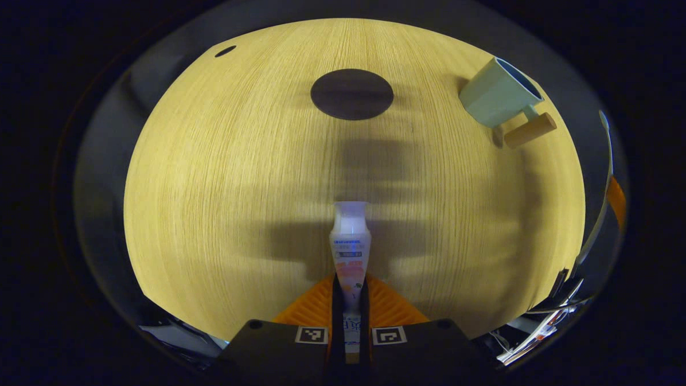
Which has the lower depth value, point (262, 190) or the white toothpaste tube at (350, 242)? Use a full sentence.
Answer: The white toothpaste tube at (350, 242) is closer to the camera.
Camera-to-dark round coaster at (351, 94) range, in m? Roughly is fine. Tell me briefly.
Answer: That's 0.18 metres.
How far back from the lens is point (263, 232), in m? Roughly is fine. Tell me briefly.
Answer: 0.16 metres.
